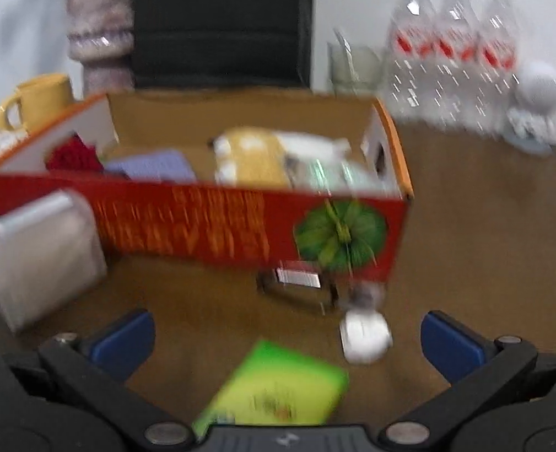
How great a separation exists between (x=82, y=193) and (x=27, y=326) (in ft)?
0.325

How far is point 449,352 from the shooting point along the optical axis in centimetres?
10.9

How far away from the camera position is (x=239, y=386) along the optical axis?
183 millimetres

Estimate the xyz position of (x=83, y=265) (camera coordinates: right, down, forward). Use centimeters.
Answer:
(-12.9, 2.7, 25.1)

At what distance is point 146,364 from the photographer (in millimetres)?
214

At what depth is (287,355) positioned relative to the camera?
19.8cm

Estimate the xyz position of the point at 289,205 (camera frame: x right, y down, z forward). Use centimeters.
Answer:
(0.7, -1.2, 24.6)

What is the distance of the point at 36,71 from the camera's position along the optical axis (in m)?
0.729

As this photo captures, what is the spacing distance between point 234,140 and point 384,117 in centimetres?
14.0

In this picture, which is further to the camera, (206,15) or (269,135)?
(206,15)

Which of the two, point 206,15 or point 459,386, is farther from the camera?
point 206,15

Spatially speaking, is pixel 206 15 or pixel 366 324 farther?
pixel 206 15

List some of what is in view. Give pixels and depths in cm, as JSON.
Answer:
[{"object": "white bottle", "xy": [35, 254], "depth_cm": 21.8}, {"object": "green box", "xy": [278, 392], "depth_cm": 17.9}]

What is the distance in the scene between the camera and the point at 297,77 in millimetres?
507

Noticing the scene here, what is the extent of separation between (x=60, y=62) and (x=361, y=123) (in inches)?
25.16

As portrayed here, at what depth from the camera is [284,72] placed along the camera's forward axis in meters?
0.507

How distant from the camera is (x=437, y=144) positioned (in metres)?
0.508

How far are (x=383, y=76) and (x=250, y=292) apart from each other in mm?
412
